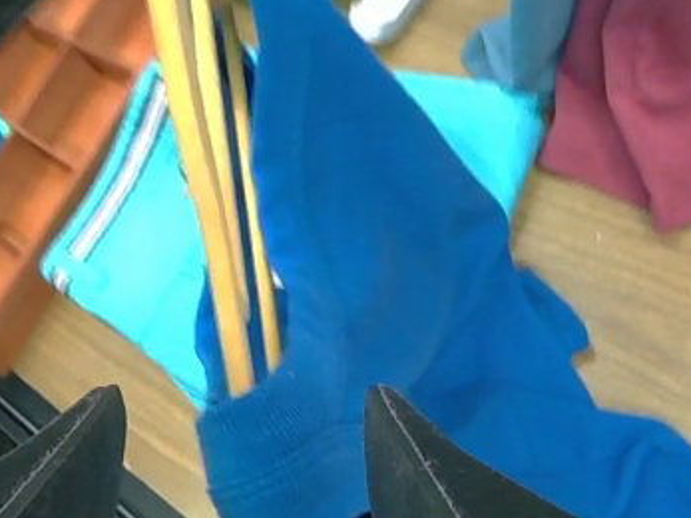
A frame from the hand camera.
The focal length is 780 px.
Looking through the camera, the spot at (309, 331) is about 19.9 cm away.
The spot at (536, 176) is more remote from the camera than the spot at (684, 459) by 10.5 cm.
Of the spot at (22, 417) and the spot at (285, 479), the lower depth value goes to the spot at (285, 479).
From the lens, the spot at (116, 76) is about 62.9 cm away.
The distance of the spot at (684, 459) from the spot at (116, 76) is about 49.0 cm.
